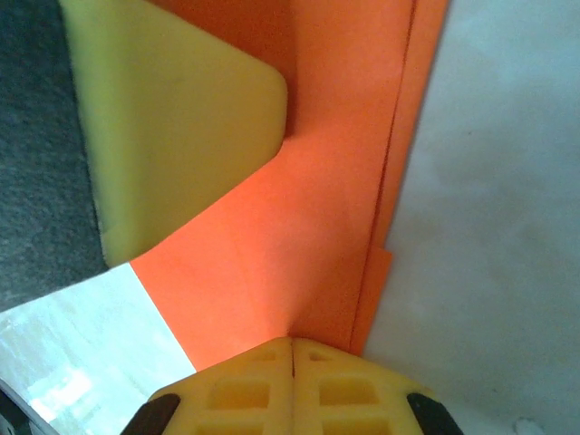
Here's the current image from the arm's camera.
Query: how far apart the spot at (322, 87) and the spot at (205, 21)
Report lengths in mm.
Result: 30
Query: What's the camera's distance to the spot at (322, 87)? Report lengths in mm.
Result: 64
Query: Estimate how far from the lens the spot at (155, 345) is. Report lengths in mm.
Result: 131
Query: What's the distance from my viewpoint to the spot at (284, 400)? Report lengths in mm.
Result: 62
